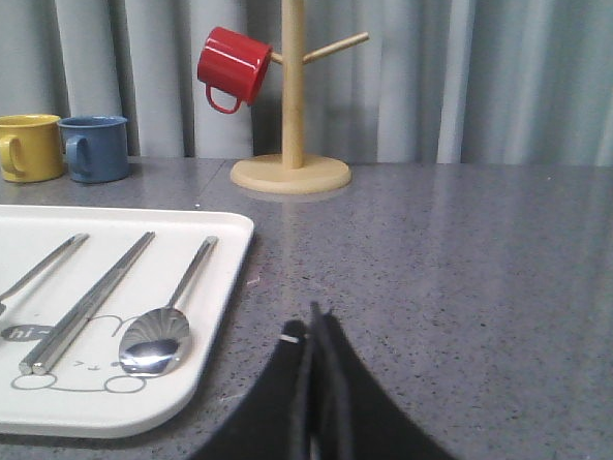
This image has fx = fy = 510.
Measured from the camera, is the point at (246, 169) farther than the point at (49, 316)?
[a] No [b] Yes
-> [b] Yes
So how far away from us is the point at (555, 70) in this picture?
[a] 0.672 m [b] 1.174 m [c] 2.052 m [d] 3.585 m
-> [a] 0.672 m
How far does the point at (144, 296) lie from the point of view of this shot?
[a] 0.175 m [b] 0.345 m
-> [b] 0.345 m
Tell me which of the point at (405, 4) and the point at (136, 279) sits nearer to the lens.
[a] the point at (405, 4) [b] the point at (136, 279)
-> [b] the point at (136, 279)
what is distance of the point at (531, 198) to the camera
[a] 0.563 m [b] 0.353 m
-> [a] 0.563 m
